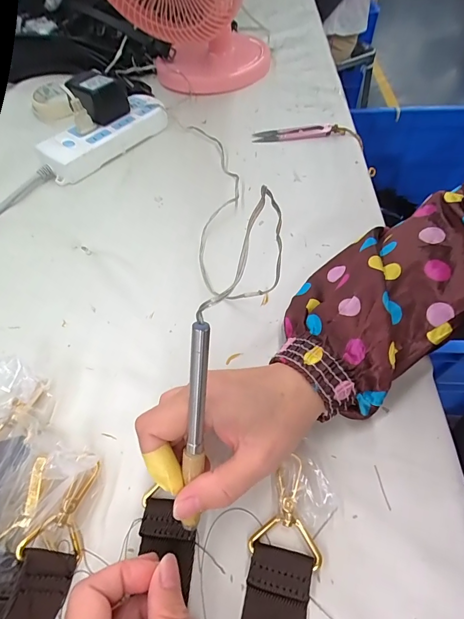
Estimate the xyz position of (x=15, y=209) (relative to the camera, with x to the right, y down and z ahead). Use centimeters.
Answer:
(-26.1, -12.0, 43.0)

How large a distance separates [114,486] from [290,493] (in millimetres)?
121

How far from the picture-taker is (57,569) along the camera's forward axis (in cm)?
20.9

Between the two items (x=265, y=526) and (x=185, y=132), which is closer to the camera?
(x=265, y=526)

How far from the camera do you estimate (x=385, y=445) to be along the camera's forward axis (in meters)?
0.248

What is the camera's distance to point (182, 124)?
518 mm

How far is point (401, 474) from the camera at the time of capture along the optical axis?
0.237 meters

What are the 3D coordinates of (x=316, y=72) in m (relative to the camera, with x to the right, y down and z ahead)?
(0.138, -0.387, 0.583)

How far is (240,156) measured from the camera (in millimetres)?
465

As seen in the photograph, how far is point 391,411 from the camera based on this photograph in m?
0.258

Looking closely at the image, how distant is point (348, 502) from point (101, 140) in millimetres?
482

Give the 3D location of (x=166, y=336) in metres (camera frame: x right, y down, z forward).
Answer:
(-0.058, 0.024, 0.315)

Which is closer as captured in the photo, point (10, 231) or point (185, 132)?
point (10, 231)

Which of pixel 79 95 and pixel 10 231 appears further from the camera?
pixel 79 95

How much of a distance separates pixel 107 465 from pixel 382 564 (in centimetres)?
18.8

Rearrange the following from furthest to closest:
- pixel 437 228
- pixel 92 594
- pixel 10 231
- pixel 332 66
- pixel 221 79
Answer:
pixel 332 66
pixel 221 79
pixel 10 231
pixel 437 228
pixel 92 594

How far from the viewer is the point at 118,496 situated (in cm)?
24.4

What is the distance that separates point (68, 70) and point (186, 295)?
596mm

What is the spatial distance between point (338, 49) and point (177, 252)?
135.0cm

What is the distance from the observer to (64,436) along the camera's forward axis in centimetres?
26.9

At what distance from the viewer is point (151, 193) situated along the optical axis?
1.433 ft

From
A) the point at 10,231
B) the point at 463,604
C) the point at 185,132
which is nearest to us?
the point at 463,604

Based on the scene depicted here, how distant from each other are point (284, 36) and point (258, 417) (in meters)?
0.765
